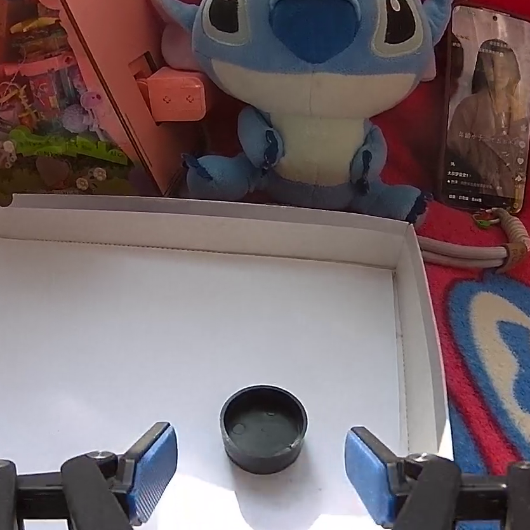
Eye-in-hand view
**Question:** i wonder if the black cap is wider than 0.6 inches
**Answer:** Yep.

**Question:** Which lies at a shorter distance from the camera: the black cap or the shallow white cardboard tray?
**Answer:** The black cap.

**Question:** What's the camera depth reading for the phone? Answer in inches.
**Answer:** Around 11.2 inches.

